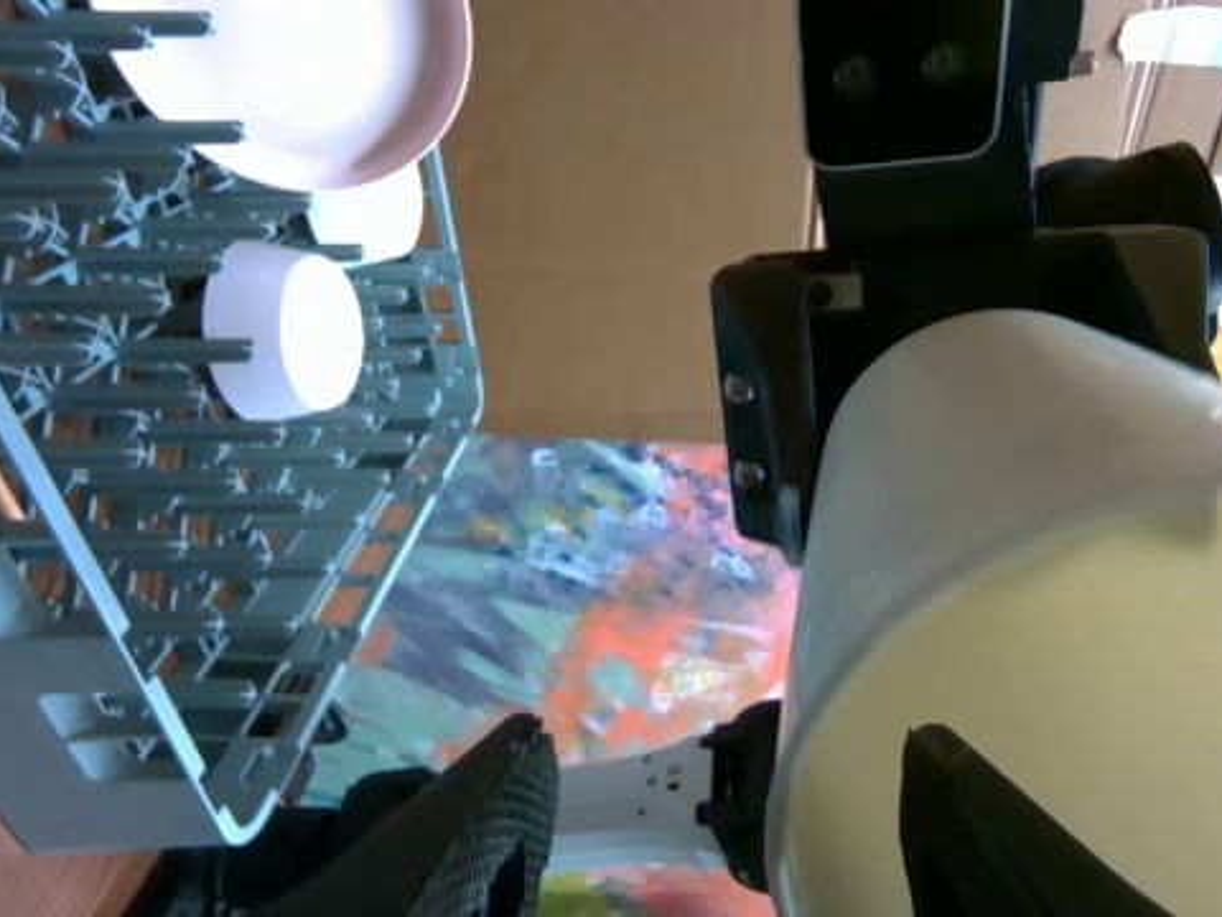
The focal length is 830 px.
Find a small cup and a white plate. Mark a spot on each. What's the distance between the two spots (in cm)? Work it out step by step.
Small cup: pixel (278, 301), depth ≈ 47.9 cm
White plate: pixel (334, 72), depth ≈ 47.6 cm
Gap across the image ≈ 13.7 cm
Depth gap = 47.9 − 47.6 = 0.3 cm
Distance = √(gap across the image² + depth gap²) = √(13.7² + 0.3²) = 13.7 cm
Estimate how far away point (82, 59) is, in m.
0.419
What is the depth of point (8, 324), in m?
0.387
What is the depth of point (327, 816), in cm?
54.1
